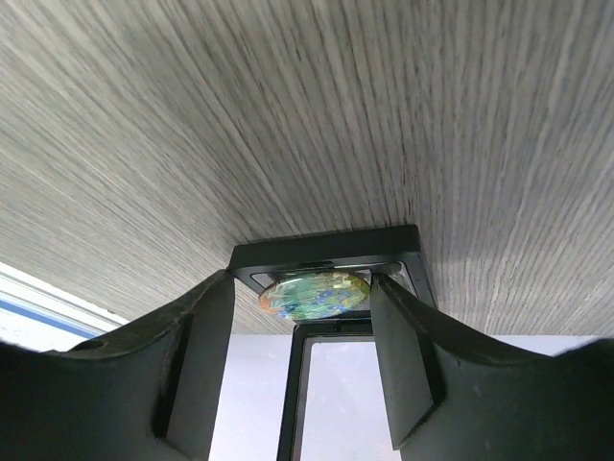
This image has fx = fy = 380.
less depth (the spot at 360,217 vs the spot at 35,322): The spot at 360,217
z offset the spot at 367,428 from the spot at 557,131: 158 millimeters
the spot at 74,103 depth estimate: 86 millimeters
deeper object, the spot at 452,93 vs the spot at 169,174: The spot at 169,174
